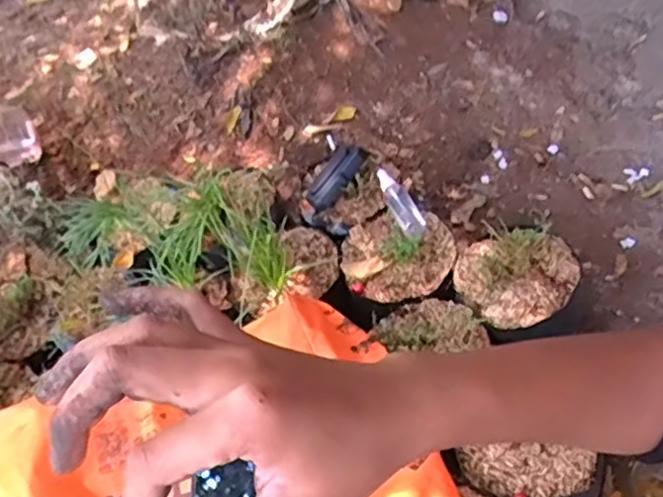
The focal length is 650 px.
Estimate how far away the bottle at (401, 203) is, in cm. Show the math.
Opposite edges: (378, 168), (421, 236)
True size ≈ 11.3 cm
Size in the image = √((421 - 378)² + (236 - 168)²) = 80 px
Distance = focal length × true size / size in the image = 650 × 11.3 / 80 = 91.8 cm
